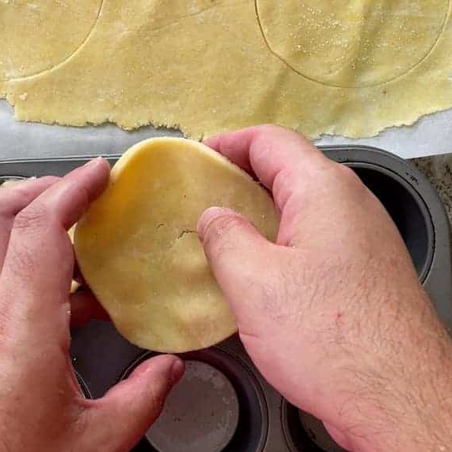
the yellow dough at [165, 242] camera range = 38 cm
3D dist the empty muffin cup at [202, 429] to the muffin tin at [262, 415] = 4 cm
the muffin tin z-depth = 41 cm
distance from camera to the empty muffin cup at [202, 429] = 43 cm
